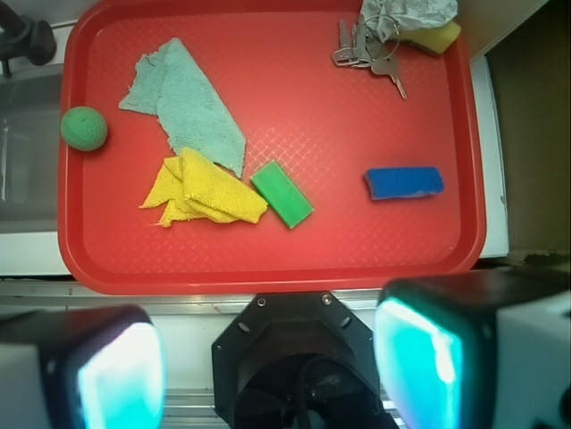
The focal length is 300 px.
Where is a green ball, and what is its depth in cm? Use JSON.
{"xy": [84, 128], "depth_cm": 24.3}
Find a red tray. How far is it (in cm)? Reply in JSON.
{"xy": [268, 267], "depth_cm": 27.8}
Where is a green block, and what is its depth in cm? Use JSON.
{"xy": [281, 192], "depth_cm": 26.7}
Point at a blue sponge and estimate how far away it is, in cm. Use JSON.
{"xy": [404, 182], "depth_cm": 27.7}
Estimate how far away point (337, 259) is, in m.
0.281
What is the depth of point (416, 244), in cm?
28.4
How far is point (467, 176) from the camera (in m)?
0.281
